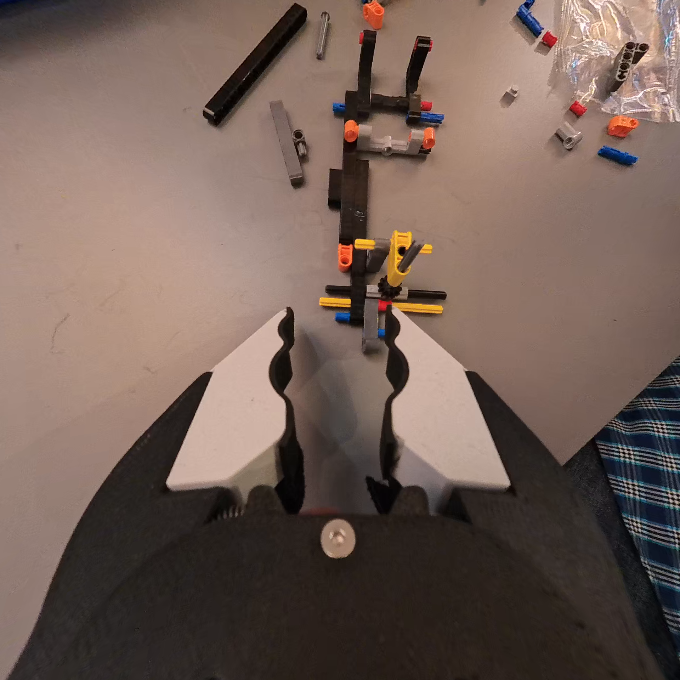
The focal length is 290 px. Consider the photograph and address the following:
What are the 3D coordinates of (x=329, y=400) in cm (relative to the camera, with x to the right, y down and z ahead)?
(-0.6, 3.4, 16.0)

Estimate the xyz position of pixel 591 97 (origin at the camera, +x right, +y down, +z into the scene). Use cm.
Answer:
(17.9, -17.2, 20.2)

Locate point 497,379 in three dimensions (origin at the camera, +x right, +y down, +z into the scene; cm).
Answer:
(9.3, 2.3, 16.9)

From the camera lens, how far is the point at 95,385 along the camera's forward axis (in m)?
0.152

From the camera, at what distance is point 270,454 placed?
2.66 inches

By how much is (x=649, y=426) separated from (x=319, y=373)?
21.1 centimetres

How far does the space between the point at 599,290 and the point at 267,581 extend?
0.767 ft

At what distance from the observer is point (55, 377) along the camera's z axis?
0.151 meters

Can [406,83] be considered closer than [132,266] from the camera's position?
No

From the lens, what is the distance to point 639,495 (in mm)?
167

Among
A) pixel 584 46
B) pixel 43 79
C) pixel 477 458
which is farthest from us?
pixel 584 46

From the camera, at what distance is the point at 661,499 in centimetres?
16.5

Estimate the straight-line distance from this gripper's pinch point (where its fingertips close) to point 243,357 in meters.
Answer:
0.066

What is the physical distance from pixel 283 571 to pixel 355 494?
119mm

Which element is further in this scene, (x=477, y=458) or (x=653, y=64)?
(x=653, y=64)

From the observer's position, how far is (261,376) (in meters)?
0.090

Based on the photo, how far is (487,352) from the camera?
171 millimetres

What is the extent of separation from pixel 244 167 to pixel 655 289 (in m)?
0.273

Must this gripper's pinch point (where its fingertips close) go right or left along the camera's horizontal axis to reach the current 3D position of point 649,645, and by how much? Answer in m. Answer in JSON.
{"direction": "right", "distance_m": 0.166}

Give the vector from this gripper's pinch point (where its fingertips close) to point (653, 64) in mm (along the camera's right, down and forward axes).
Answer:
(229, -185, 57)

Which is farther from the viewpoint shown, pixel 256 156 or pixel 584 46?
pixel 584 46

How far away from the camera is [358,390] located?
0.162m

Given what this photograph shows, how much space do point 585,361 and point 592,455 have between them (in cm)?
6.3

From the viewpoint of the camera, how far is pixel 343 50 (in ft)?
0.636

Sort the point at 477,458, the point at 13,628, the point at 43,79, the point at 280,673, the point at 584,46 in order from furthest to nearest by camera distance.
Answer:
the point at 584,46 > the point at 43,79 > the point at 13,628 > the point at 477,458 > the point at 280,673

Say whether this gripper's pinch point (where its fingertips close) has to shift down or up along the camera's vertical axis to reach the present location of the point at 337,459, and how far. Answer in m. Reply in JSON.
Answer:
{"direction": "down", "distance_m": 0.080}

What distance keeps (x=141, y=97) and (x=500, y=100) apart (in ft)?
0.774
